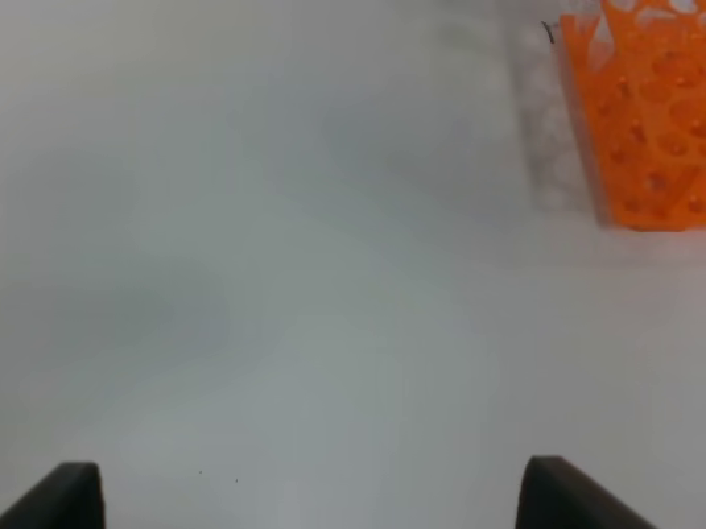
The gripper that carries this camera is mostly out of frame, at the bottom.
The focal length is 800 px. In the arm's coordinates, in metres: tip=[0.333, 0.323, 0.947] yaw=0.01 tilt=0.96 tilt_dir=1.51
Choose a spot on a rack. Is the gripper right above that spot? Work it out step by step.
Rack: pixel (640, 119)
Spot straight below the gripper: below the picture
Gap right in the picture ≈ 0.202 m
Gap up in the picture ≈ 0.278 m
Picture right, in the arm's axes = (cos(yaw), sin(yaw)) = (cos(0.01), sin(0.01)) = (1.000, 0.010)
Picture up, in the arm's axes = (-sin(yaw), cos(yaw)) = (-0.010, 1.000)
Move = gap right * picture right + gap up * picture up = 0.202 * (1.000, 0.010) + 0.278 * (-0.010, 1.000) = (0.199, 0.280) m
New position = tip + move = (0.333, 0.323) + (0.199, 0.280) = (0.532, 0.603) m
Distance to move = sqrt(0.199^2 + 0.280^2) = 0.344 m
Lined up (within 0.02 m)? 0.344 >= 0.02, so no
